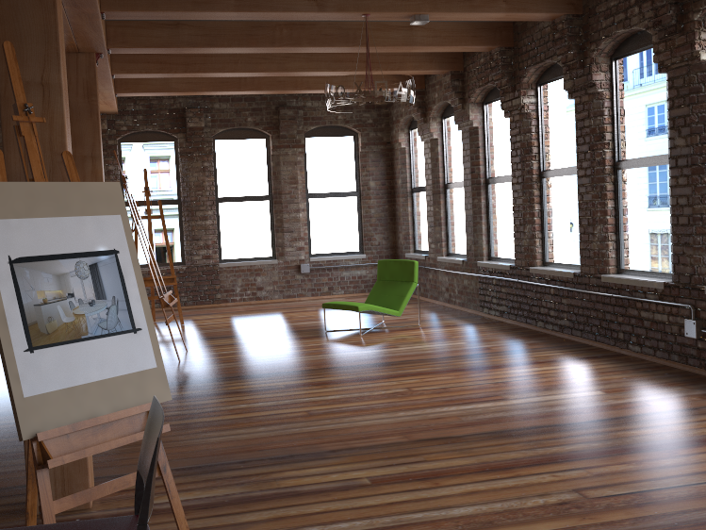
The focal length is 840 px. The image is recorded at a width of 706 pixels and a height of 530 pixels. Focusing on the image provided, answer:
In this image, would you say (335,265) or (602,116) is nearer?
(602,116)

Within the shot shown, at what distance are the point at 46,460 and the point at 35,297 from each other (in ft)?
1.96

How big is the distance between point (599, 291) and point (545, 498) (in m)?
4.29

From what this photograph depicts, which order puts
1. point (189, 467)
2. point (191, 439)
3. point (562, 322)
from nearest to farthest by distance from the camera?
point (189, 467)
point (191, 439)
point (562, 322)

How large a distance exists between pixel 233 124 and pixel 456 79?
4146 millimetres

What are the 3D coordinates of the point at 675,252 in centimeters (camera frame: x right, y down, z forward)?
(259, -10, 677)

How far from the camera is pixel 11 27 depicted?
3.87 metres

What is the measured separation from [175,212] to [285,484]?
951 cm

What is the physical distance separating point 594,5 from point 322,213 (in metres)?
6.98

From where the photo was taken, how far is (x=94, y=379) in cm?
319

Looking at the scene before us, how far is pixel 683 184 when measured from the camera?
6617 millimetres

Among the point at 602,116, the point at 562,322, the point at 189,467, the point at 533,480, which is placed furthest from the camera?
the point at 562,322

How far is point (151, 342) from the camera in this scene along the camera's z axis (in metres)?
3.46

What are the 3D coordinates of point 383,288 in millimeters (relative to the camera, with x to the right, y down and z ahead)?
(365, 280, 10154)

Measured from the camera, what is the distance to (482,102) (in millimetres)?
10609

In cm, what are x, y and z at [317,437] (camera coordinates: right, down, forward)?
(-22, 107, 521)

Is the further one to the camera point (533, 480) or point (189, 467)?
point (189, 467)

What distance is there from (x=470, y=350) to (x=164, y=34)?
14.3ft

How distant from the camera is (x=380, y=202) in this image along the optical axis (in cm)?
1397

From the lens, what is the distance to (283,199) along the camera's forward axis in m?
13.6

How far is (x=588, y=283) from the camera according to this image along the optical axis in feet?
26.6

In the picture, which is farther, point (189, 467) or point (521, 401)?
point (521, 401)

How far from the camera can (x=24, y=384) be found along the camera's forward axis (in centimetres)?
296
